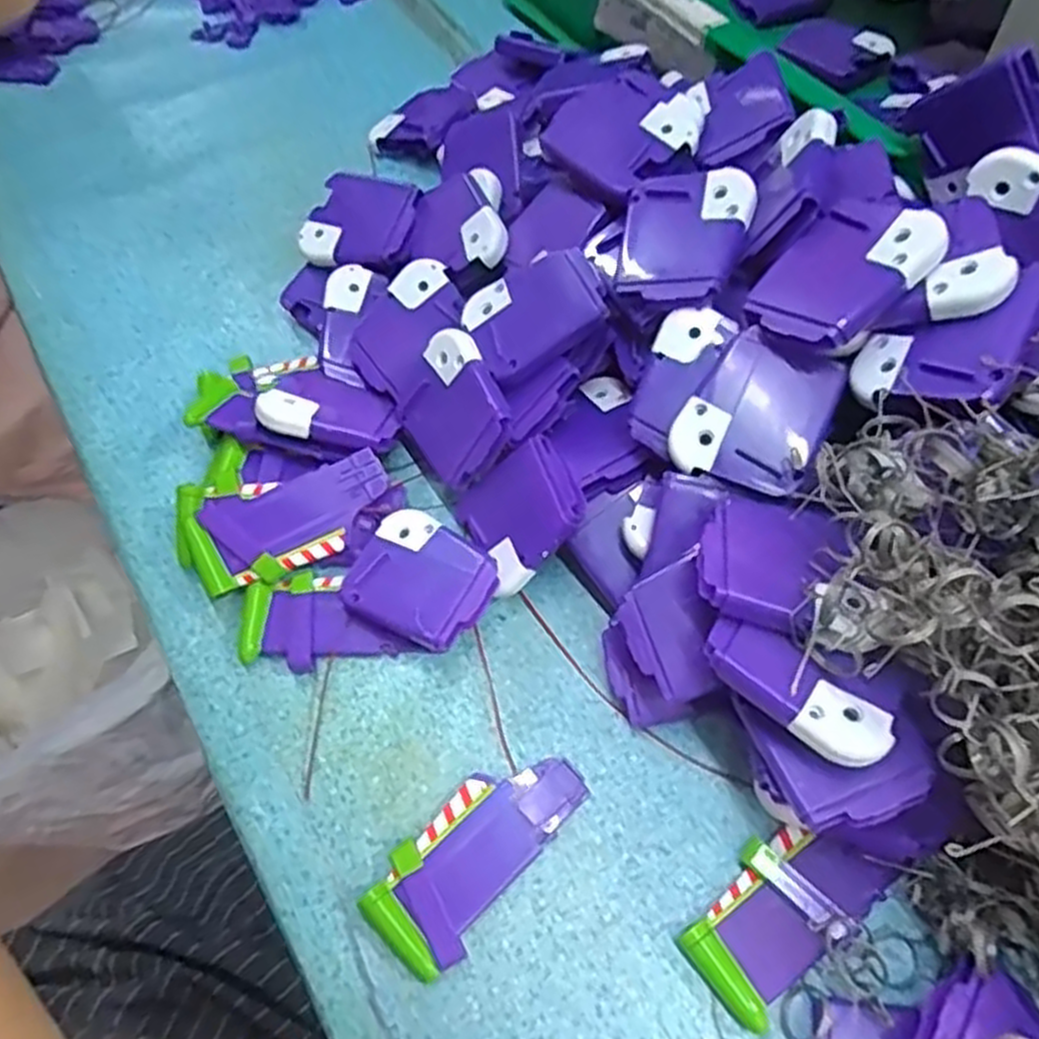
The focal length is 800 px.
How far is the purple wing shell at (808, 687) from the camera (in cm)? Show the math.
Edge pixels: (706, 642), (894, 747)
Actual size ~ 6.9 cm
Size in pixels = sqrt((894 - 706)**2 + (747 - 642)**2) = 215 px
Depth = focal length * actual size / size in pixels = 800 * 6.9 / 215 = 25.7 cm
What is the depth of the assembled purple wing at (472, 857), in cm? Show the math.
Edge pixels: (561, 758), (404, 965)
Actual size ~ 9.8 cm
Size in pixels = sqrt((561 - 404)**2 + (965 - 758)**2) = 260 px
Depth = focal length * actual size / size in pixels = 800 * 9.8 / 260 = 30.2 cm
